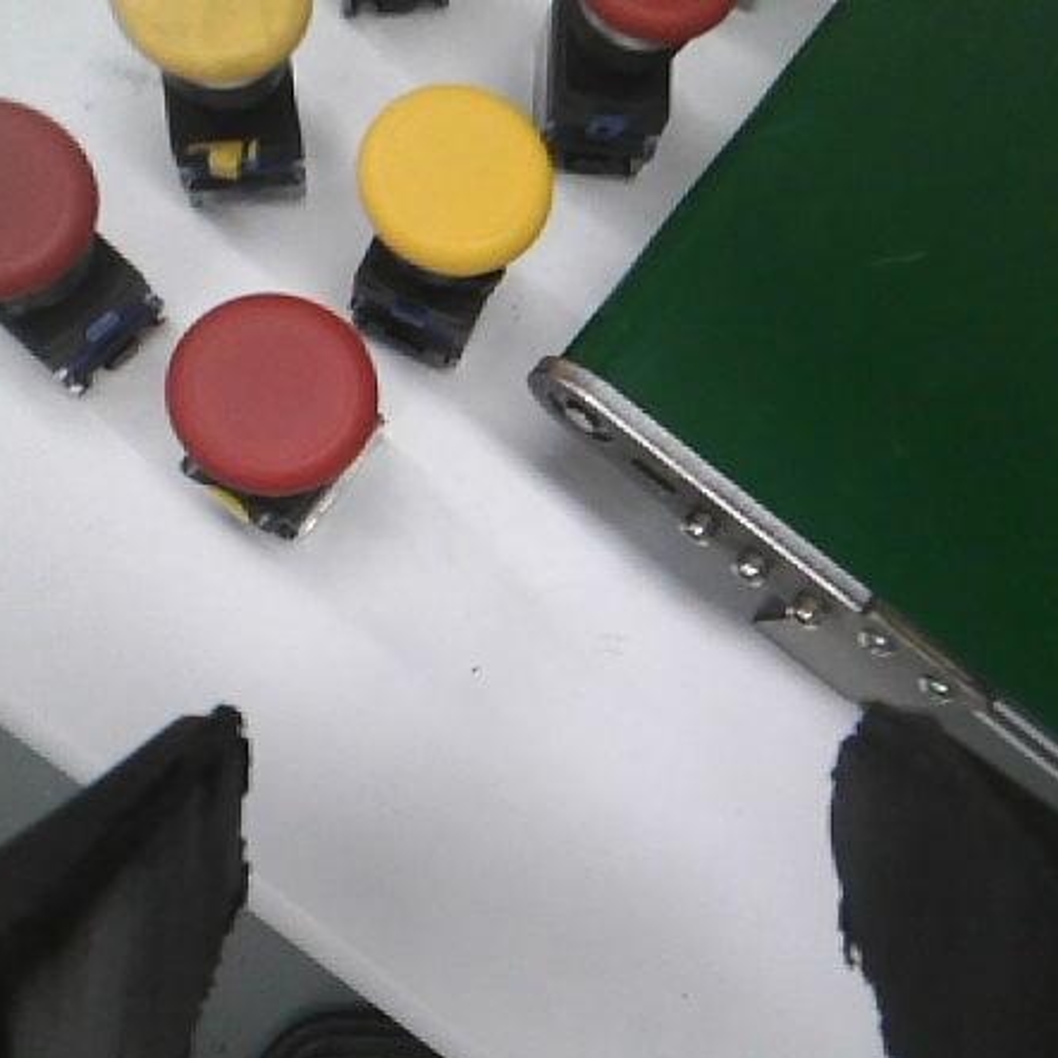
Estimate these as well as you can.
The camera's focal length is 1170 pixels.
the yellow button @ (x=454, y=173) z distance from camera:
22.7cm
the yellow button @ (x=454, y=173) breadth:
3.8cm
